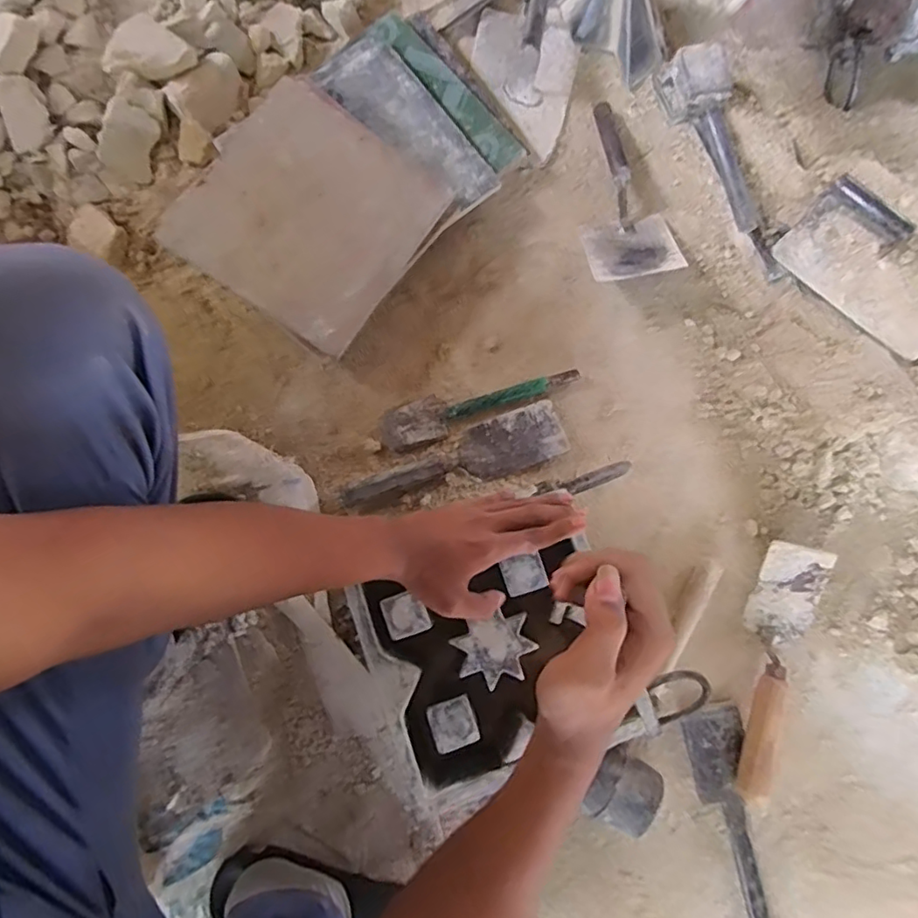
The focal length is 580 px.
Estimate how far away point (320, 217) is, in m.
0.668
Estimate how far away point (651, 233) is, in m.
0.703
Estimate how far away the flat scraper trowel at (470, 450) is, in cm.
67.8
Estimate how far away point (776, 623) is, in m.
0.597
